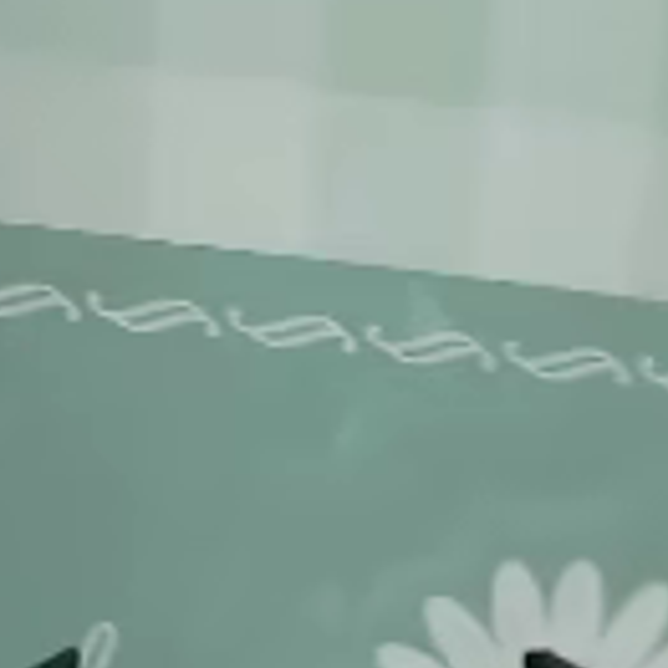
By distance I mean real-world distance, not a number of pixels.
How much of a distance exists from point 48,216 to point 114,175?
0.02m

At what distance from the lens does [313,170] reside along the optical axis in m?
0.31

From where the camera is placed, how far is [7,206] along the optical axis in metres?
0.31

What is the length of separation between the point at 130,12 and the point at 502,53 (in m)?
0.09

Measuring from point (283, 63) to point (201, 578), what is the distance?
142mm

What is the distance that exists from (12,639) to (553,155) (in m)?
0.20

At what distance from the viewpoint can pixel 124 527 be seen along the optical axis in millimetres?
324

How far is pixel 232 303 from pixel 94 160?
51mm

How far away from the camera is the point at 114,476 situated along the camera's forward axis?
1.056 feet

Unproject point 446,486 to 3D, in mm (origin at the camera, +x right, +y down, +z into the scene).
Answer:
(32, 43, 327)

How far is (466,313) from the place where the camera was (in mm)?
318

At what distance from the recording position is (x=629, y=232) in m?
0.31

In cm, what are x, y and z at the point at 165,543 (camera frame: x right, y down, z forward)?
(-4.8, 5.9, 32.6)

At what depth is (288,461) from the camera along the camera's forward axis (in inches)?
12.74

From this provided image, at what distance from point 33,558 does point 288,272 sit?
10.8 cm

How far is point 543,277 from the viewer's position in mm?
317

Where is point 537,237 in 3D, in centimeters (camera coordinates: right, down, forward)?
(5.3, -2.5, 31.4)

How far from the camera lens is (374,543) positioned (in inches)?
12.96
